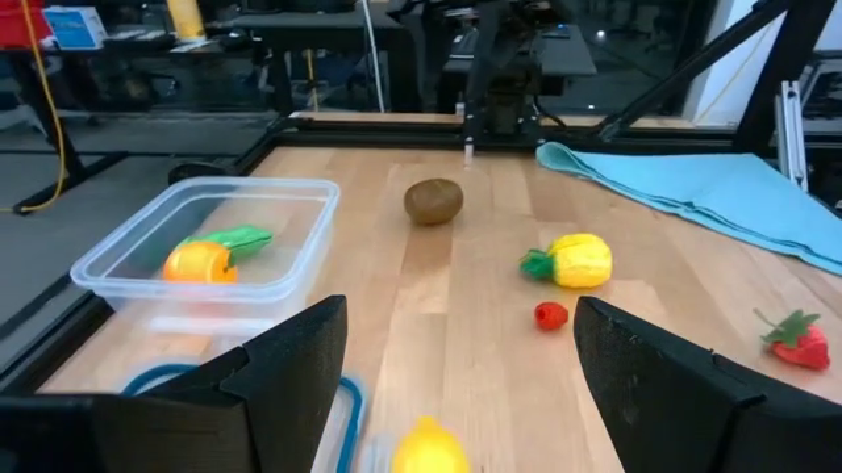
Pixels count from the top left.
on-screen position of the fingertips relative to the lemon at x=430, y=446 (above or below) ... above
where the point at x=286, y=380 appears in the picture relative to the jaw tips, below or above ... below
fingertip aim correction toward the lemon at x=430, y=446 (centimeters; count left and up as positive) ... 0.7, -12.1
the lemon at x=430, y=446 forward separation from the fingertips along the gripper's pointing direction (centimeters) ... 7.4
